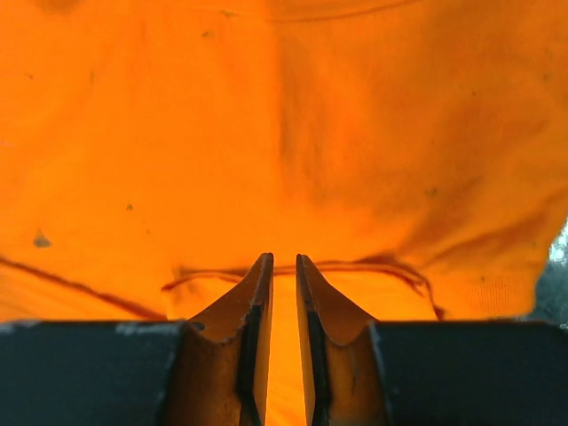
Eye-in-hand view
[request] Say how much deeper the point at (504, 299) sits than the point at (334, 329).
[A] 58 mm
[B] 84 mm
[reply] B
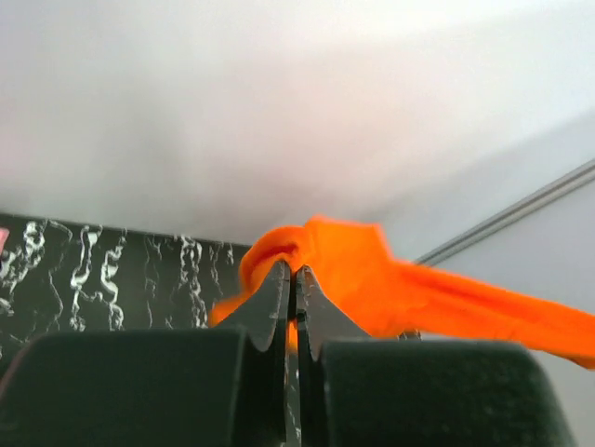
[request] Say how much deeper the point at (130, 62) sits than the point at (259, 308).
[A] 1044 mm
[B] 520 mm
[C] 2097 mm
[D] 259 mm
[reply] D
